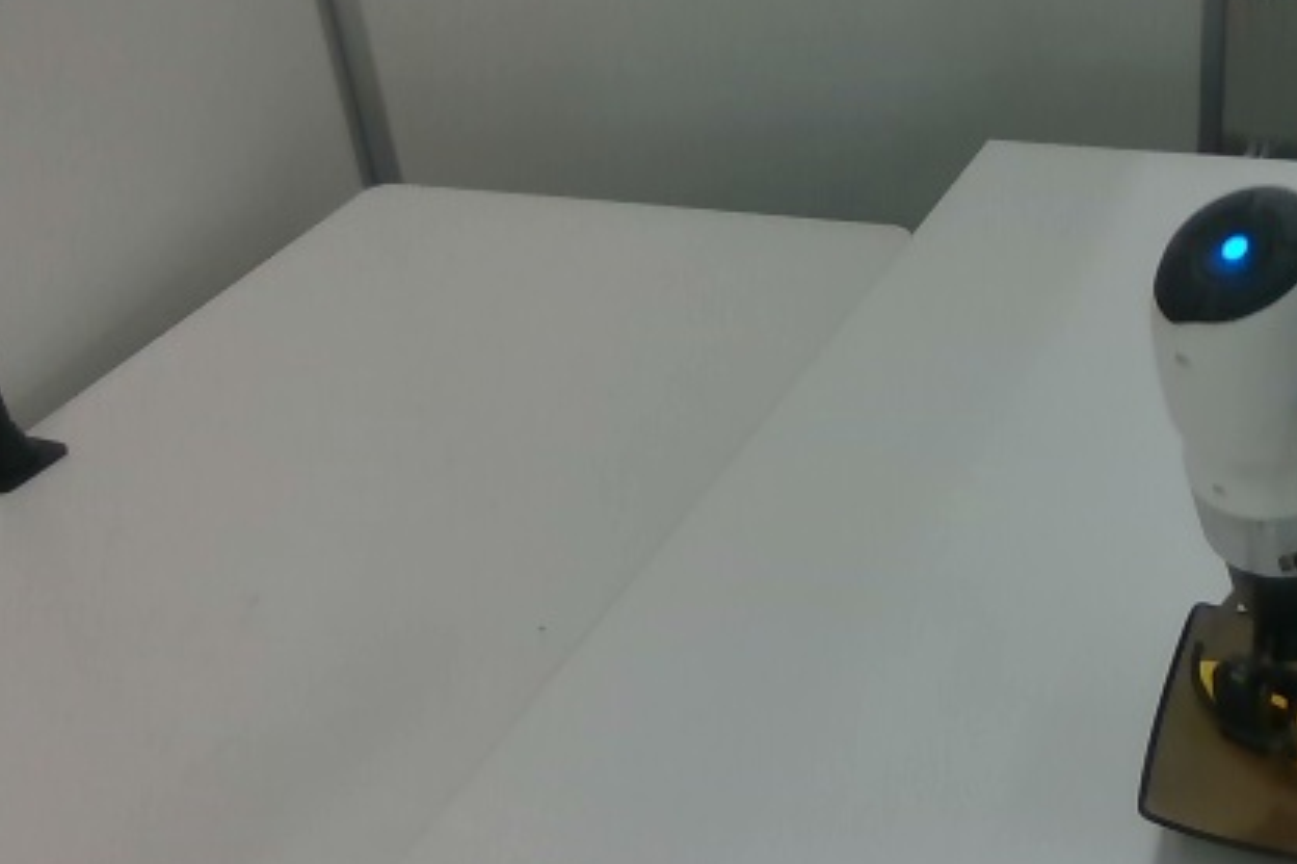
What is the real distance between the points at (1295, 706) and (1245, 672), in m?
0.054
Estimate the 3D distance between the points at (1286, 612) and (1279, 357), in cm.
19.0
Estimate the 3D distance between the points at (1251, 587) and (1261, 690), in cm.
5.5
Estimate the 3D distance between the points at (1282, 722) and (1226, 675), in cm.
5.5
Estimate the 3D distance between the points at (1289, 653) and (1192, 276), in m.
0.251
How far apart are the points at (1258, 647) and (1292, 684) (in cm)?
3.5
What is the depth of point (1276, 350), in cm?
77.0
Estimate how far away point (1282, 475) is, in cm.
83.3
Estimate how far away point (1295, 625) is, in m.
0.937
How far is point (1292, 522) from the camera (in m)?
0.855
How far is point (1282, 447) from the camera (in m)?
0.812
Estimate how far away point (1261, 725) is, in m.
0.968
